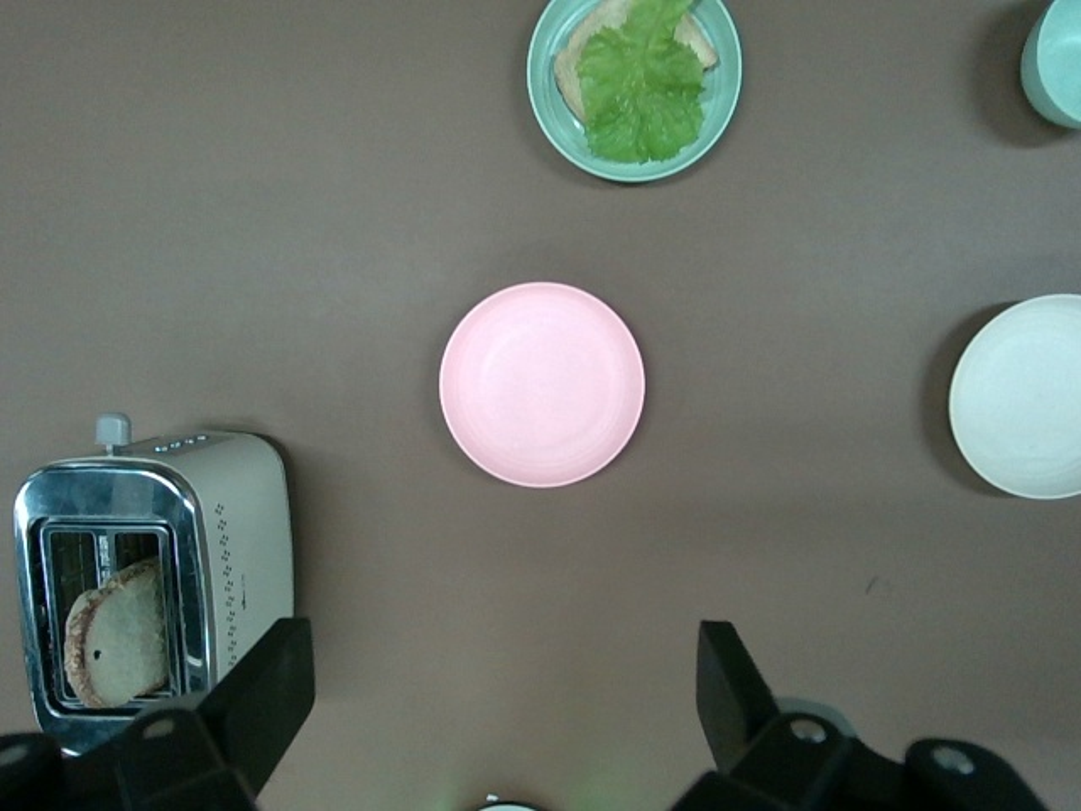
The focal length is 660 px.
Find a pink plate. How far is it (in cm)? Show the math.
Position in the image: (543, 375)
Endpoints: (469, 312), (614, 457)
Size in pixels = √((614 - 469)² + (457 - 312)²) = 205 px
Actual size ≈ 20.1 cm
Depth = focal length × actual size / size in pixels = 660 × 20.1 / 205 = 64.7 cm
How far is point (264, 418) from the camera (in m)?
0.671
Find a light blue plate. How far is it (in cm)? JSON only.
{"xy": [543, 83], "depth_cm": 61.1}
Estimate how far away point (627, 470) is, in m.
0.670
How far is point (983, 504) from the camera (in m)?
0.662
